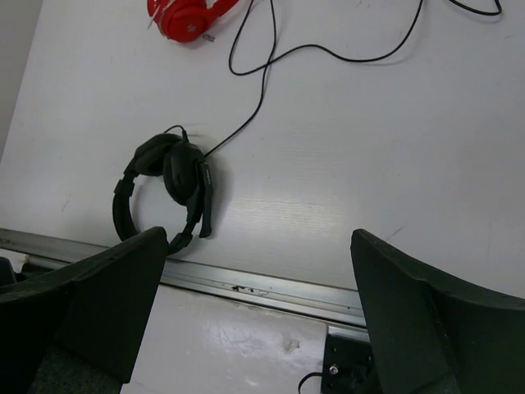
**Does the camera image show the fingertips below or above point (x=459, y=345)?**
Above.

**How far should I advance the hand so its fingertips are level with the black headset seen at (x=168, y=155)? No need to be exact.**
Around 0.26 m.

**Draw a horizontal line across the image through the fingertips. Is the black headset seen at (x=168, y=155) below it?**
No.

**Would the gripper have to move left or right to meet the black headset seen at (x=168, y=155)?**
Left.

